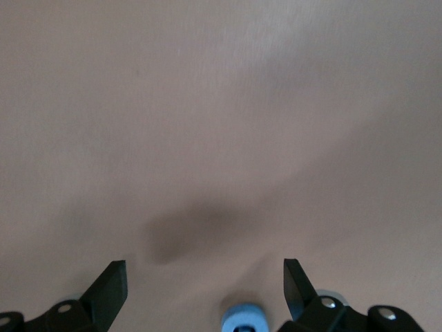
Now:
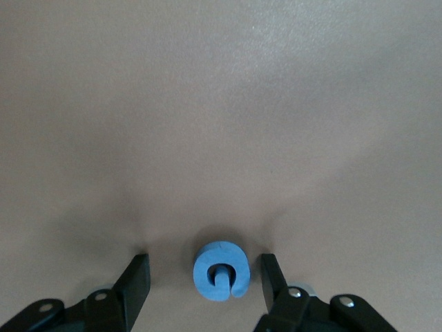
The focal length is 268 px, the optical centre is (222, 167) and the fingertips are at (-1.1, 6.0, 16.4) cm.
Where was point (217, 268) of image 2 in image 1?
[241, 328]
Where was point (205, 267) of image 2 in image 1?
[233, 328]
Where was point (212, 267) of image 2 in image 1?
[237, 327]
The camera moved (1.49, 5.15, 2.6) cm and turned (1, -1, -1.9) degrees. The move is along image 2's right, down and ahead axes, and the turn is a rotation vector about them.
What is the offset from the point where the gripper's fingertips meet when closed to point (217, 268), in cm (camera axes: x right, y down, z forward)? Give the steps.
Same point in image 1: (241, 328)
Lens distortion: small
Without the rotation = (241, 328) rotated by (-1, 1, 1.9) degrees = (240, 335)
Parallax in y = 335 - 268 = 67 px
Pixels from centre = 335 - 167 = 168 px
Depth = (focal length × move down - pixels from centre × move ahead) / parallax = (268 × 5.15 - 168 × 2.6) / 67 = (1380.2 - 436.8) / 67 = 943.4 / 67 = 14.1 cm
Right of the camera = (x - centre x) × depth / focal length = (217 - 222) × 14.1 / 268 = -0.3 cm
Down from the camera = (y - centre y) × depth / focal length = (268 - 167) × 14.1 / 268 = 5.3 cm
From the fingertips = (right, down, depth) - fingertips = (-0.3, 5.3, 14.1) - (-1.1, 6.0, 16.4) = (0.8, -0.7, -2.3) cm
Between the fingers? yes
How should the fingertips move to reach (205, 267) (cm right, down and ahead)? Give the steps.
Same point in image 1: (233, 328)
Lens distortion: small
Without the rotation = (233, 328) rotated by (-1, 1, 1.9) degrees = (232, 335)
Parallax in y = 335 - 267 = 68 px
Pixels from centre = 335 - 167 = 168 px
Depth = (focal length × move down - pixels from centre × move ahead) / parallax = (268 × 5.15 - 168 × 2.6) / 68 = (1380.2 - 436.8) / 68 = 943.4 / 68 = 13.9 cm
Right of the camera = (x - centre x) × depth / focal length = (205 - 222) × 13.9 / 268 = -0.9 cm
Down from the camera = (y - centre y) × depth / focal length = (267 - 167) × 13.9 / 268 = 5.2 cm
From the fingertips = (right, down, depth) - fingertips = (-0.9, 5.2, 13.9) - (-1.1, 6.0, 16.4) = (0.2, -0.8, -2.5) cm
Between the fingers? maybe
